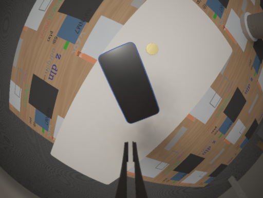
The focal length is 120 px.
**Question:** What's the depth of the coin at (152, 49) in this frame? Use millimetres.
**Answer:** 198 millimetres

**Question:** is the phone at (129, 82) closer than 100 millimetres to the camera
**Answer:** No

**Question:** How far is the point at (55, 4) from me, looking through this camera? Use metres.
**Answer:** 0.156 metres

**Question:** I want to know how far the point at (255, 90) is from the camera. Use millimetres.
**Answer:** 233 millimetres

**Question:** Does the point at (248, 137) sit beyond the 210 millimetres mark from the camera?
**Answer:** Yes

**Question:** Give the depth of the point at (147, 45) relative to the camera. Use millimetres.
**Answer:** 196 millimetres

